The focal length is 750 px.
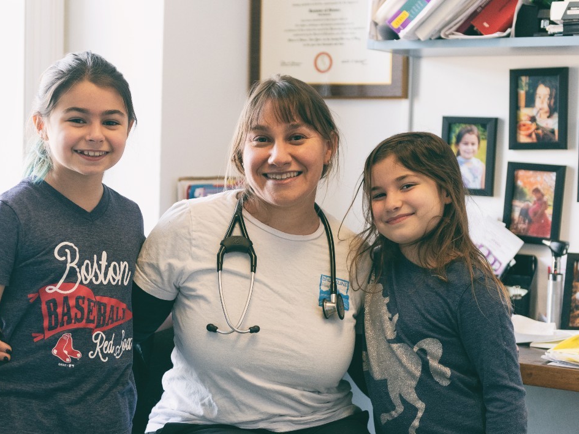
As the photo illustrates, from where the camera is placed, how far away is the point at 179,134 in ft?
7.28

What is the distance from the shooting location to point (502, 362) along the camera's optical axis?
1.35 meters

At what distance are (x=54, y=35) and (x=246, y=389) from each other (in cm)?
126

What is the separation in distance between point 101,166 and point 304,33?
49.7 inches

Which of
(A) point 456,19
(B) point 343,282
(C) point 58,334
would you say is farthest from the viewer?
(A) point 456,19

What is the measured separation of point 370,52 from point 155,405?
1294mm

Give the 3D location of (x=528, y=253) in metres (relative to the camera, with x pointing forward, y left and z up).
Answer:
(2.19, -0.69, -0.11)

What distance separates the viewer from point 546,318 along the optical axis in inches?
83.1

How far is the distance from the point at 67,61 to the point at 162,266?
1.40ft

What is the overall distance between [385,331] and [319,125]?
0.42 meters

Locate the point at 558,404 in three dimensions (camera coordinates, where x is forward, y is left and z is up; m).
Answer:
(2.27, -0.80, -0.56)

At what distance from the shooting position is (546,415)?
2.29m

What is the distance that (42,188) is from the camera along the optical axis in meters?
1.33

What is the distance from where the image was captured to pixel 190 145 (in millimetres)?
2263

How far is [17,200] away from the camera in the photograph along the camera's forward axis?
128 cm

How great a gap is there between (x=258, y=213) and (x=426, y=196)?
343 millimetres

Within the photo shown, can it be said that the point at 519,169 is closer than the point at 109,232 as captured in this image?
No

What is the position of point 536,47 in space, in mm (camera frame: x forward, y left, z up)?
(1937, -629, 432)

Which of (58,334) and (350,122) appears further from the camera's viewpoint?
(350,122)

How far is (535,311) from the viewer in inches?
85.3

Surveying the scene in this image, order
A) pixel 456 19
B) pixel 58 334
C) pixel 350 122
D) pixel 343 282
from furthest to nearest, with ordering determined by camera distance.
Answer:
1. pixel 350 122
2. pixel 456 19
3. pixel 343 282
4. pixel 58 334

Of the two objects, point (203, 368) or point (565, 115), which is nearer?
point (203, 368)

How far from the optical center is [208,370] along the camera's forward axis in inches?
57.5
